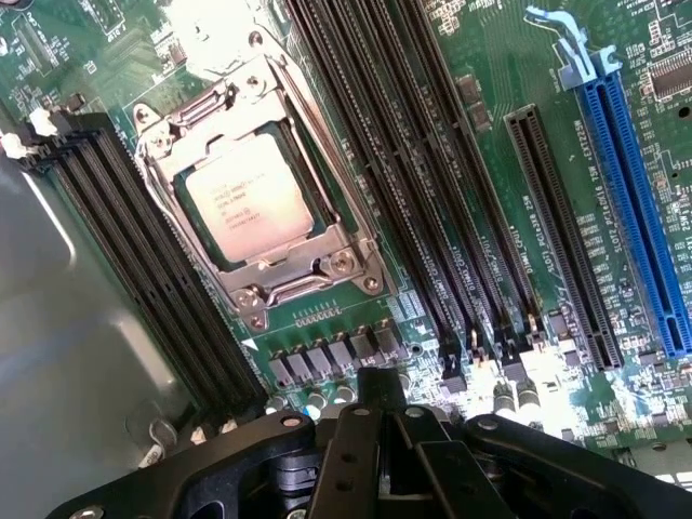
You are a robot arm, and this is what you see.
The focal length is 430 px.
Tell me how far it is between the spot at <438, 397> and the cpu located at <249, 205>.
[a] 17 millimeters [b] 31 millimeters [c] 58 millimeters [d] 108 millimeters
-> d
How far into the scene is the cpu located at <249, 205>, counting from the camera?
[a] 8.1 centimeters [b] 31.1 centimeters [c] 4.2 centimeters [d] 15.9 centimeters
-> d
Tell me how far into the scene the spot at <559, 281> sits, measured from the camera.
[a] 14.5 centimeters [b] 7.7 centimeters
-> a
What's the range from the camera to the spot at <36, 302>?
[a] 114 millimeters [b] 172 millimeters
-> b
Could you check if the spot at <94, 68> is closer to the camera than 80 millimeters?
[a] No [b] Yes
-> a
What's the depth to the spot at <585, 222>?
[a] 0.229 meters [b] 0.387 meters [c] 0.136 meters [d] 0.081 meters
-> c
